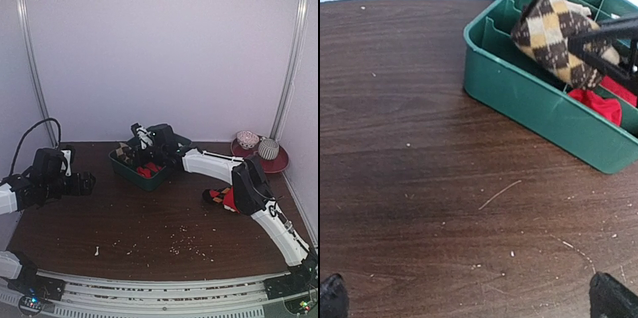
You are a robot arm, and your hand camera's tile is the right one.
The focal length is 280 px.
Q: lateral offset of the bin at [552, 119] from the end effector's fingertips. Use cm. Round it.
right 9
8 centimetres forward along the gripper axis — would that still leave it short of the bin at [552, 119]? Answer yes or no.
Yes
